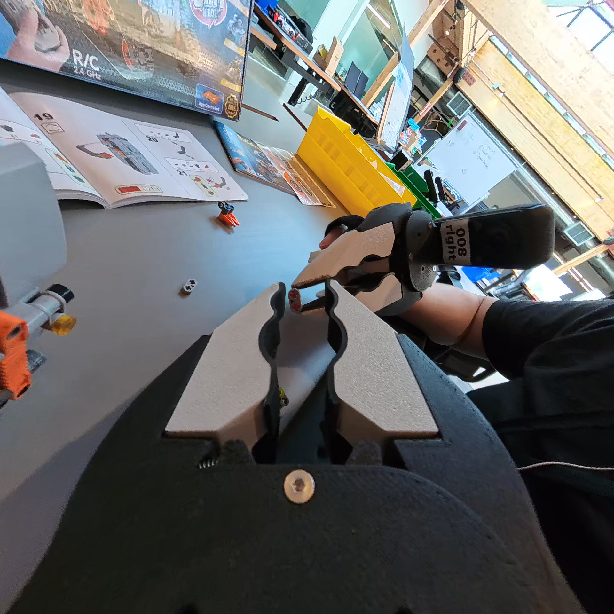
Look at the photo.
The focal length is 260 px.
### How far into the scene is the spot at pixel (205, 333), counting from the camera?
Maybe 0.201 metres.

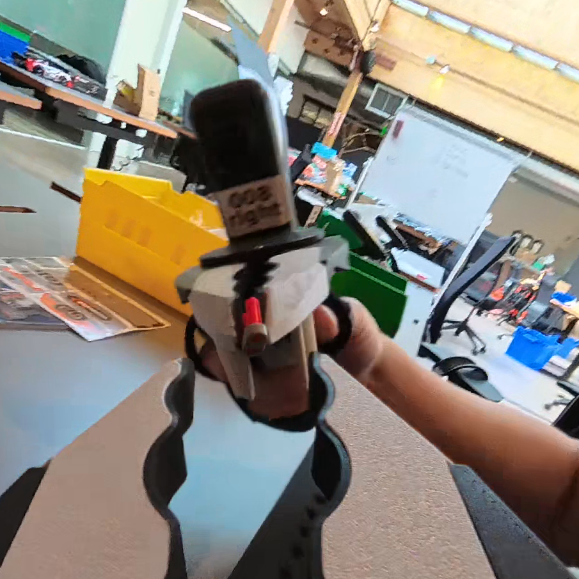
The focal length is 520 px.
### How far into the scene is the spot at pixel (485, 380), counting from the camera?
Maybe 1.138 metres.

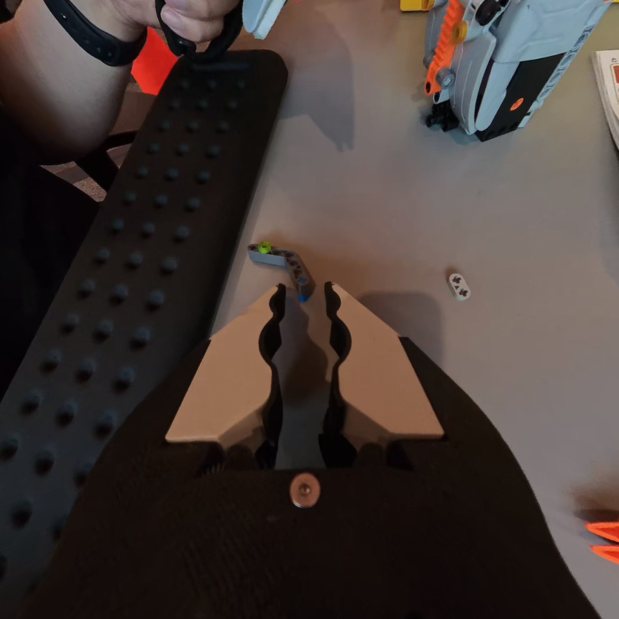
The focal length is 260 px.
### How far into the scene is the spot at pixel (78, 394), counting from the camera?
Maybe 0.134 metres.

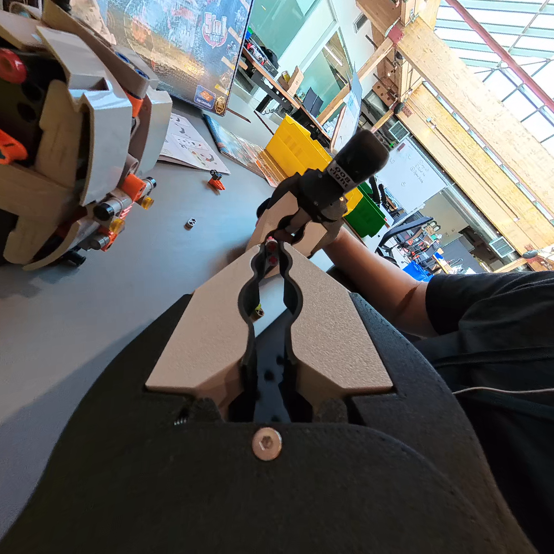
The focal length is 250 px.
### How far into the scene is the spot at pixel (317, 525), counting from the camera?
Maybe 0.042 metres.

